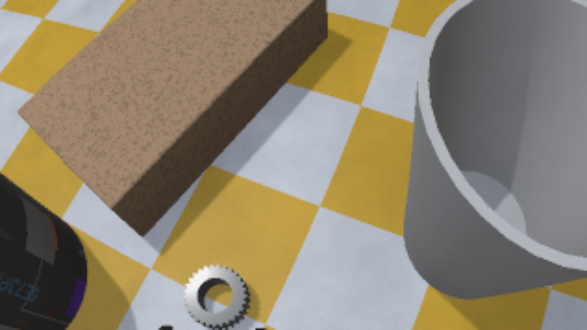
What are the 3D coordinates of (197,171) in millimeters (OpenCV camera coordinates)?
(-47, 3, 215)

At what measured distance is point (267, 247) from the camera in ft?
0.666

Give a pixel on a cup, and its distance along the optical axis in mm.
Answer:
(539,145), 174 mm

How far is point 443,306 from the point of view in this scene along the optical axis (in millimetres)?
186

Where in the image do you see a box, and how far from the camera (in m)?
[178, 78], 0.199 m

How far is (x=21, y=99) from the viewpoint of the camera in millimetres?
252

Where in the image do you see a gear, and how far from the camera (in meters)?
(204, 286), 0.188 meters

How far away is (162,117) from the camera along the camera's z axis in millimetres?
190

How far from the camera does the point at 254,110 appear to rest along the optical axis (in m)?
0.229

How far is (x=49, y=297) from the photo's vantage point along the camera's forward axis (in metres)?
0.162

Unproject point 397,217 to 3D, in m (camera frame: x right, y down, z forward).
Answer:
(0.048, 0.025, 0.206)

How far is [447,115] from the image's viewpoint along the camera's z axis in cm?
16.7

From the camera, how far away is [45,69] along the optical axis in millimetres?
262
